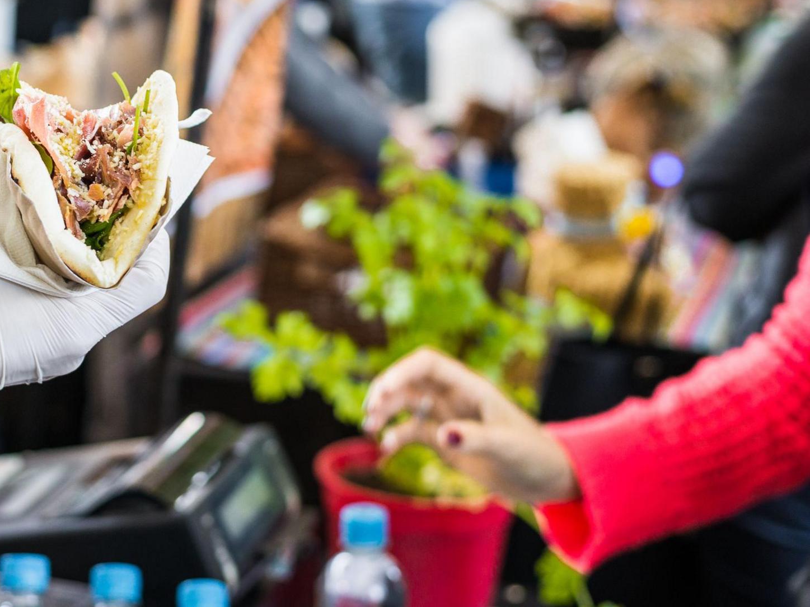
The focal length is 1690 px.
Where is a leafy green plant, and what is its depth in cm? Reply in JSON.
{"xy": [413, 294], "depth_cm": 159.9}
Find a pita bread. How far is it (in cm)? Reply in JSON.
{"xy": [140, 197], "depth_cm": 97.4}
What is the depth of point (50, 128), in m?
0.968
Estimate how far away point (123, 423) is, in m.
1.954
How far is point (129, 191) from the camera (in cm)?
97.7
